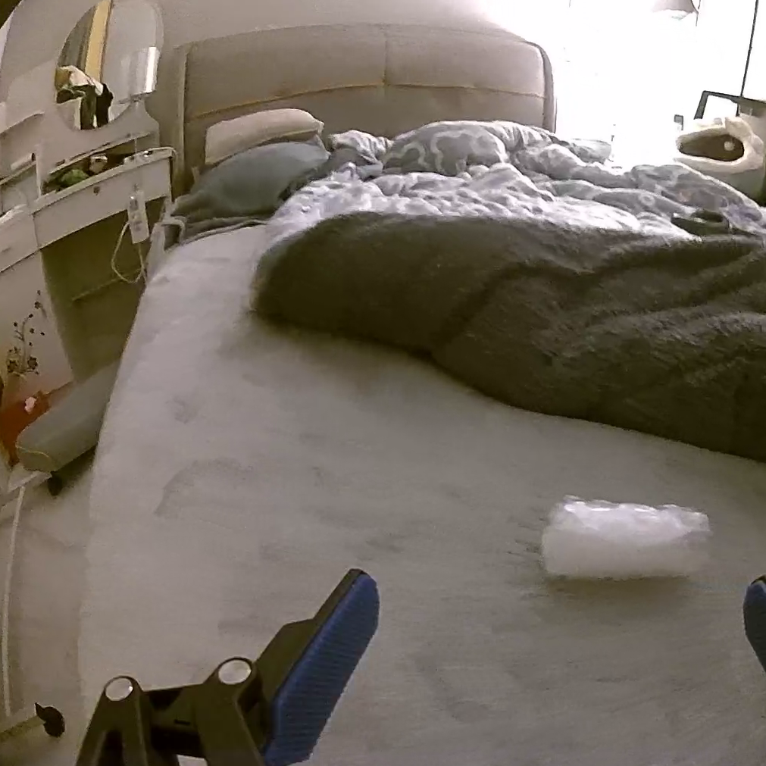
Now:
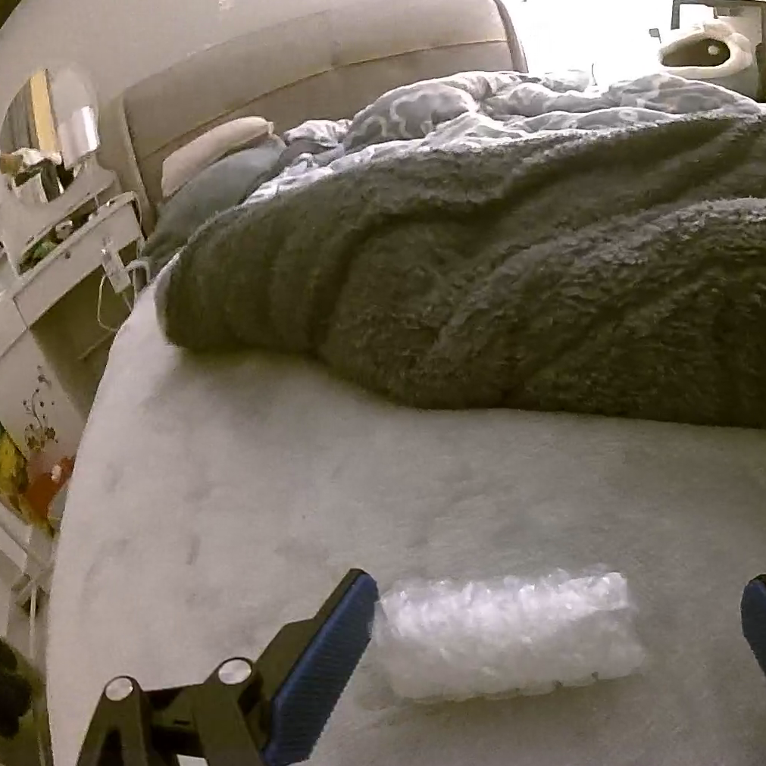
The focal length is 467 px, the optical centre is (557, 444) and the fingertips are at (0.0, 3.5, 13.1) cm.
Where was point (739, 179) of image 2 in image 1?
[752, 294]
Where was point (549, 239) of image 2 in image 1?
[632, 313]
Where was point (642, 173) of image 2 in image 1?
[688, 275]
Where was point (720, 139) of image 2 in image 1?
[743, 259]
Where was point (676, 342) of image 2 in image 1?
[712, 396]
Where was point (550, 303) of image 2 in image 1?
[639, 357]
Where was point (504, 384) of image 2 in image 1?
[595, 402]
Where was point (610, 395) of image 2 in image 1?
[665, 422]
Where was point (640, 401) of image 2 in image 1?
[682, 429]
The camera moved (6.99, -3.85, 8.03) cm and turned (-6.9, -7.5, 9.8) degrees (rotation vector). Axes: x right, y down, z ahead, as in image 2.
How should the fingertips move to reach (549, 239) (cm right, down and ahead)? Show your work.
In image 1: (632, 313)
Lens distortion: small
Without the rotation = (632, 313) rotated by (6.9, 7.5, -9.8) degrees = (671, 228)
Disparity in x = 671 - 549 = 122 px
Pixels from centre = 671 - 557 = 114 px
Depth = (focal length * move right - pixels from centre * move ahead) / disparity = (467 * 6.99 - 114 * 8.03) / 122 = (3264.33 - 915.42) / 122 = 2348.91 / 122 = 19.3 cm
Right of the camera: about -0.3 cm
Down from the camera: about -9.0 cm
Offset = (right, down, depth) - fingertips = (-0.3, -9.0, 19.3) - (0.0, 3.5, 13.1) = (-0.3, -12.5, 6.2) cm
Is that point where the fingertips would close? no
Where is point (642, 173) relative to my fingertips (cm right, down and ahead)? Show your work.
In image 1: (688, 275)
Lens distortion: significant, but it mostly cancels in the depth
Without the rotation = (688, 275) rotated by (6.9, 7.5, -9.8) degrees = (727, 171)
Disparity in x = 727 - 642 = 85 px
Pixels from centre = 727 - 557 = 170 px
Depth = (focal length * move right - pixels from centre * move ahead) / disparity = (467 * 6.99 - 170 * 8.03) / 85 = (3264.33 - 1365.1) / 85 = 1899.23 / 85 = 22.3 cm
Right of the camera: about 4.7 cm
Down from the camera: about -15.0 cm
Offset = (right, down, depth) - fingertips = (4.7, -15.0, 22.3) - (0.0, 3.5, 13.1) = (4.7, -18.5, 9.2) cm
Is that point where the fingertips would close? no
